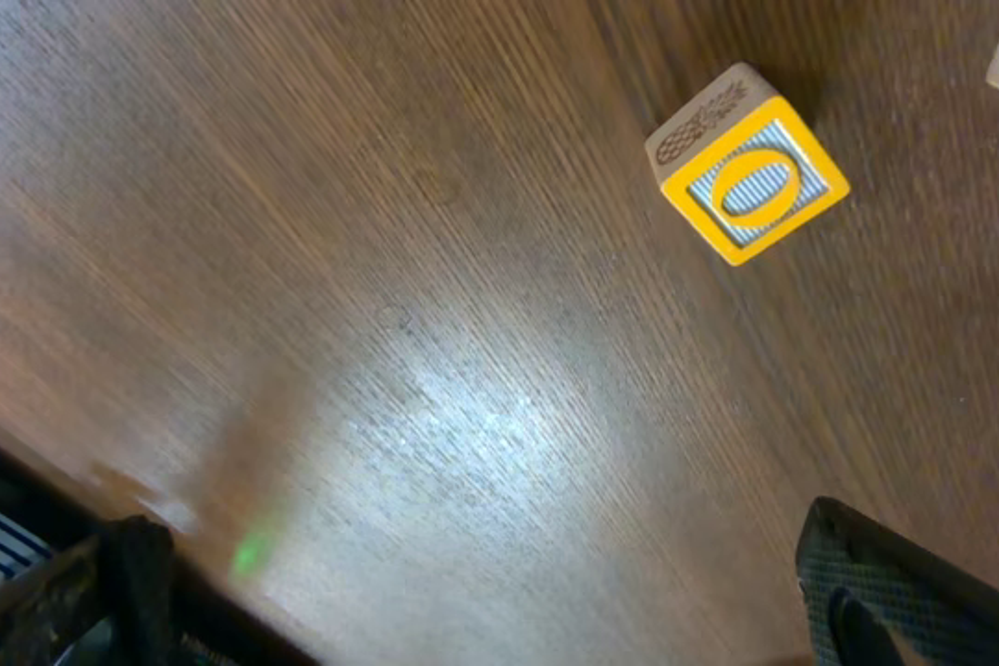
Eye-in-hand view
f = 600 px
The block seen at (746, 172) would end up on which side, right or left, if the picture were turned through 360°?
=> Right
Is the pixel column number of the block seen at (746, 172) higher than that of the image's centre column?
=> Yes
